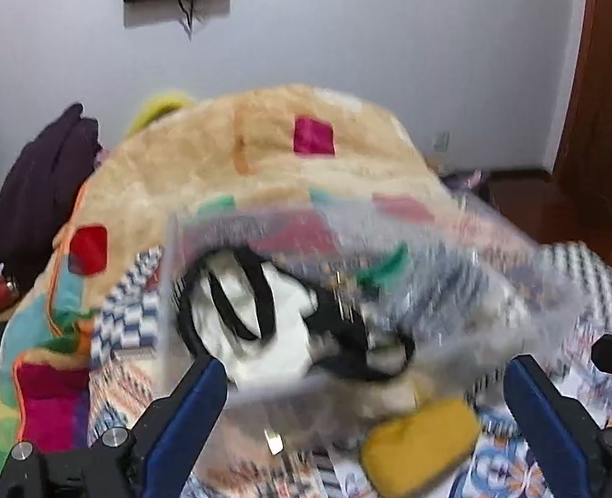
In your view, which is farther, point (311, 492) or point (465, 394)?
point (465, 394)

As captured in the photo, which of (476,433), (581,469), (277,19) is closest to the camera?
(581,469)

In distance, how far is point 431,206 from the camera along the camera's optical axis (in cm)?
32.9

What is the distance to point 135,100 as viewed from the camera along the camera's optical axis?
1.325m

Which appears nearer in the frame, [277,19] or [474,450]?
[474,450]

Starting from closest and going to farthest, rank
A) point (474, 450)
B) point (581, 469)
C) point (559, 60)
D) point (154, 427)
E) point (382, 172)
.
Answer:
point (581, 469) → point (154, 427) → point (474, 450) → point (382, 172) → point (559, 60)

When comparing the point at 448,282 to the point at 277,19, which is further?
the point at 277,19

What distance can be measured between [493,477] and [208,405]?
17.3cm

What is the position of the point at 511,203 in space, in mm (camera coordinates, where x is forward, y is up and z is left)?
(1809, 260, -1112)

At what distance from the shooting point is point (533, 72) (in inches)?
65.42

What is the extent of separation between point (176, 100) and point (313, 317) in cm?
143.5

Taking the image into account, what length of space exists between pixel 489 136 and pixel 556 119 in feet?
1.842

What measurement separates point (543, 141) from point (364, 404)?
2434mm

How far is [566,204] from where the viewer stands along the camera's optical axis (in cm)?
181.8

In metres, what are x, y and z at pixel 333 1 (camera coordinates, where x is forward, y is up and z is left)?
(1.290, 1.011, -0.070)

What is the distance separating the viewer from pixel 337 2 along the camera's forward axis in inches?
51.11

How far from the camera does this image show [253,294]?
0.229 meters

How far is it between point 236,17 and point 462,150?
135.0 centimetres

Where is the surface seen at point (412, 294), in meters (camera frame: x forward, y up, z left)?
(0.202, -0.025, -0.059)

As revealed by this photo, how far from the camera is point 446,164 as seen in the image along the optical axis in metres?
1.887

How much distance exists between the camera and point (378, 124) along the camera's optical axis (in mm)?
806

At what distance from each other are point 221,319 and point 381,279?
13.2 centimetres

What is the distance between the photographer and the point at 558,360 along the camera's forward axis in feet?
0.785
